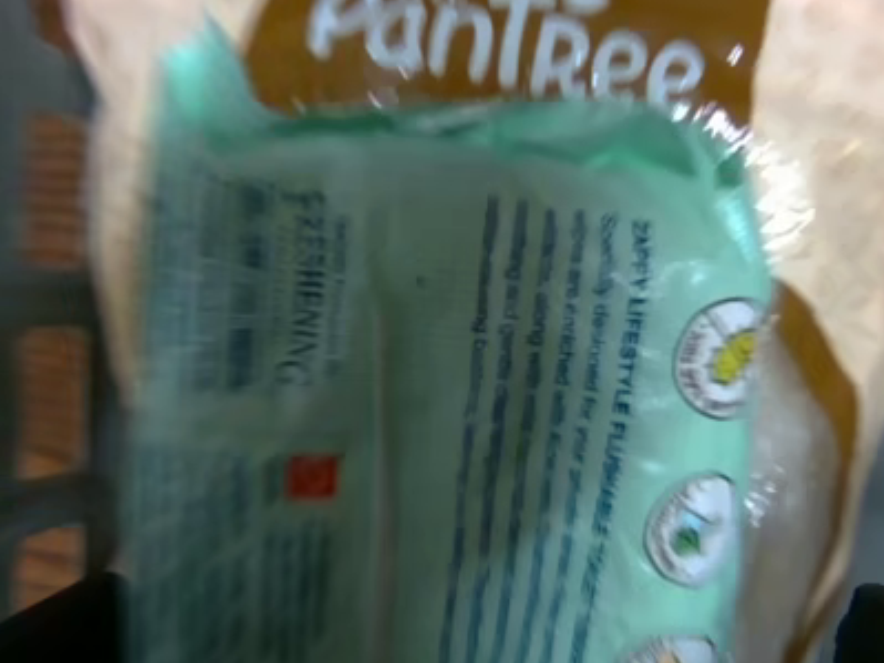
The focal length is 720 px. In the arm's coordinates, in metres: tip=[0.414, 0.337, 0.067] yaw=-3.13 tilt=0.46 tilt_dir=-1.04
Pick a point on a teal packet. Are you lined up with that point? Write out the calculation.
Teal packet: at (459, 289)
Spot straight below the gripper: (482, 616)
Error right in the picture ≈ 0.002 m
Error up in the picture ≈ 0.042 m
Picture right, in the arm's axes = (cos(yaw), sin(yaw)) = (cos(-3.13), sin(-3.13)) = (-1.000, -0.012)
Picture up, in the arm's axes = (-sin(yaw), cos(yaw)) = (0.012, -1.000)
Move = error right × picture right + error up × picture up = 0.002 × (-1.000, -0.012) + 0.042 × (0.012, -1.000) = (-0.001, -0.042) m
Goal = tip + move = (0.414, 0.337) + (-0.001, -0.042) = (0.413, 0.295) m
Distance to move = √((-0.001)² + (-0.042)²) = 0.042 m
Lined up (within 0.02 m)? 0.042 ≥ 0.02, so no
